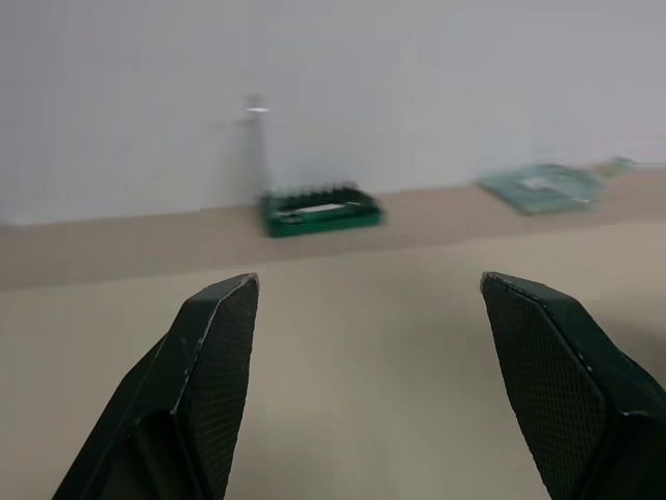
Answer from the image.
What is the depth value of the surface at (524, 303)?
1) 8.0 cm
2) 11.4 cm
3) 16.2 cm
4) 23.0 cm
1
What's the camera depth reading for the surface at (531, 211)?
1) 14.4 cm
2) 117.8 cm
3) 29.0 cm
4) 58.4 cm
4
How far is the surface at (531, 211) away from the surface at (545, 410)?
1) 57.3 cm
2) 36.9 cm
1
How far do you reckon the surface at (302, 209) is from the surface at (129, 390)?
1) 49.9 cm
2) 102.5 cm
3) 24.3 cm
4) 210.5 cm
1
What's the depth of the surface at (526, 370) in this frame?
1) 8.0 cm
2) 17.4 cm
1
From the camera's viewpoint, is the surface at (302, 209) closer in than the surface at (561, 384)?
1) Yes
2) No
2
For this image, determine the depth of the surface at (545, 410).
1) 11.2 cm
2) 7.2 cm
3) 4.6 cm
2
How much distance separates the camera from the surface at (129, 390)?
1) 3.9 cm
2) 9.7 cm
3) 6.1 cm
3
